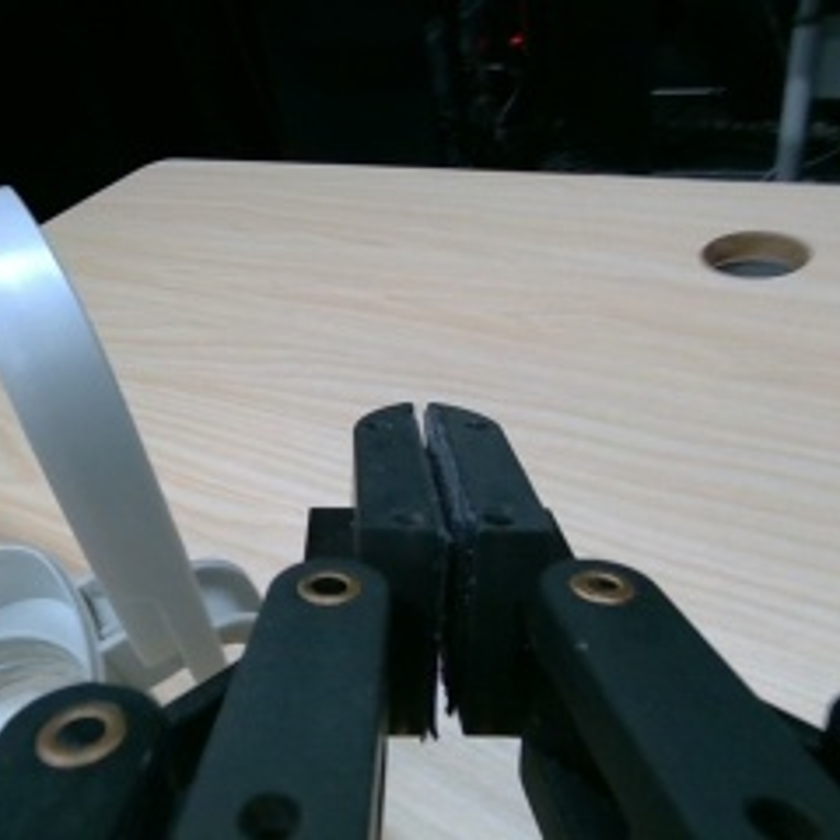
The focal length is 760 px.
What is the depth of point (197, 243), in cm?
54.8
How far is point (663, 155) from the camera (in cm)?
181.0
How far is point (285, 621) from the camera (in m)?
0.066
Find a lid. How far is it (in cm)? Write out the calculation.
Pixel: (57, 411)
Edge pixels: (38, 456), (130, 415)
Span in the image = √((130 − 38)² + (456 − 415)²) = 101 px
True span ≈ 1.2 cm
Depth = focal length × true span ÷ span in the image = 760 × 1.2 ÷ 101 = 9.0 cm
